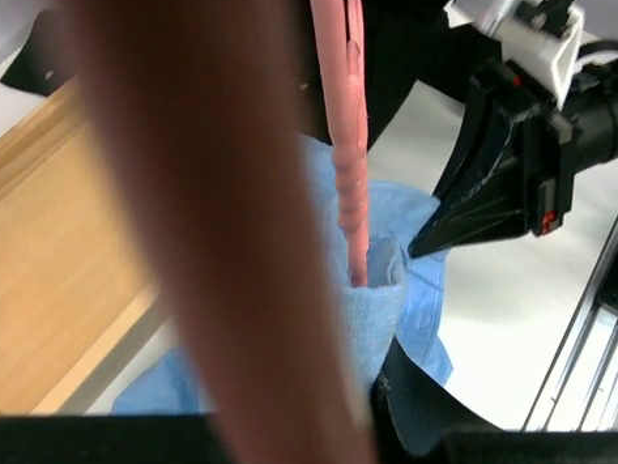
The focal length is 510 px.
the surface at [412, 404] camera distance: 3 inches
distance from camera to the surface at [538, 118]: 11 inches
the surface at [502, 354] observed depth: 19 inches
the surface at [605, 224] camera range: 22 inches
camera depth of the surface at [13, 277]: 21 inches
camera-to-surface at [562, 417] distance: 18 inches
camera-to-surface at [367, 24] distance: 22 inches
